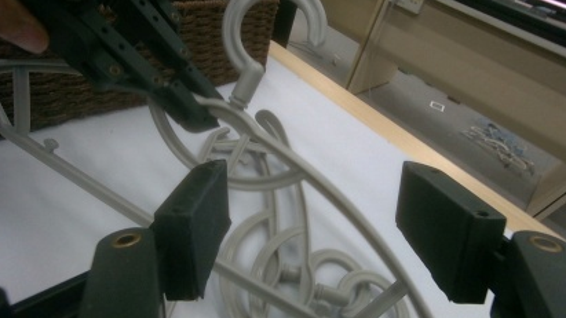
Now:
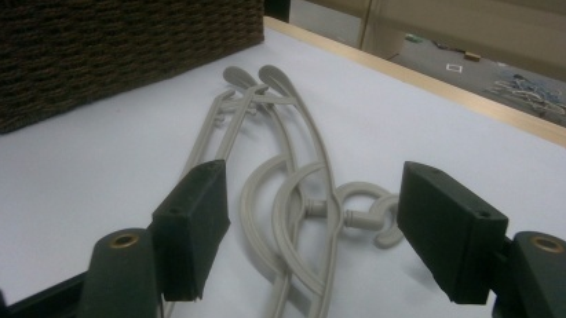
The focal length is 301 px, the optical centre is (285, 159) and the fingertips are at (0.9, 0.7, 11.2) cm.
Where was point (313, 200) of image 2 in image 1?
[289, 265]
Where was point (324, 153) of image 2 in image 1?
[305, 216]
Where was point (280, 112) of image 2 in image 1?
[270, 163]
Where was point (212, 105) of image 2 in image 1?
[206, 142]
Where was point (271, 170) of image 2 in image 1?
[255, 226]
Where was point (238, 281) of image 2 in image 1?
out of view
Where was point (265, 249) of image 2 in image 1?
[238, 313]
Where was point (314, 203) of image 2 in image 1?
[289, 268]
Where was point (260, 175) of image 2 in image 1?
[244, 231]
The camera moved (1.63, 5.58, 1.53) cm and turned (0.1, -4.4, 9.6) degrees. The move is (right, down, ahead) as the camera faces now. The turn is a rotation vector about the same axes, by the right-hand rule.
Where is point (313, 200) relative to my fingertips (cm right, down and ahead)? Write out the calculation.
Match in image 1: (289, 265)
Lens distortion: small
With the camera's turn undone = (289, 265) rotated by (-0.1, 4.4, -9.6) degrees = (330, 262)
Disparity in y = 262 − 200 = 62 px
Pixels from centre = 262 − 159 = 103 px
Depth = (focal length × move down − pixels from centre × move ahead) / disparity = (301 × 5.58 − 103 × 1.53) / 62 = (1679.58 − 157.59) / 62 = 1521.99 / 62 = 24.5 cm
Right of the camera = (x − centre x) × depth / focal length = (313 − 285) × 24.5 / 301 = 2.3 cm
Down from the camera = (y − centre y) × depth / focal length = (200 − 159) × 24.5 / 301 = 3.3 cm
Offset = (right, down, depth) − fingertips = (2.3, 3.3, 24.5) − (0.9, 0.7, 11.2) = (1.4, 2.6, 13.3) cm
Between the fingers? no
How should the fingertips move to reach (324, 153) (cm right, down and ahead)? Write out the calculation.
Match in image 1: (305, 216)
Lens distortion: small
With the camera's turn undone = (305, 216) rotated by (-0.1, 4.4, -9.6) degrees = (338, 211)
Disparity in y = 211 − 153 = 58 px
Pixels from centre = 211 − 159 = 52 px
Depth = (focal length × move down − pixels from centre × move ahead) / disparity = (301 × 5.58 − 52 × 1.53) / 58 = (1679.58 − 79.56) / 58 = 1600.02 / 58 = 27.6 cm
Right of the camera = (x − centre x) × depth / focal length = (324 − 285) × 27.6 / 301 = 3.6 cm
Down from the camera = (y − centre y) × depth / focal length = (153 − 159) × 27.6 / 301 = -0.6 cm
Offset = (right, down, depth) − fingertips = (3.6, -0.6, 27.6) − (0.9, 0.7, 11.2) = (2.7, -1.3, 16.4) cm
Between the fingers? no
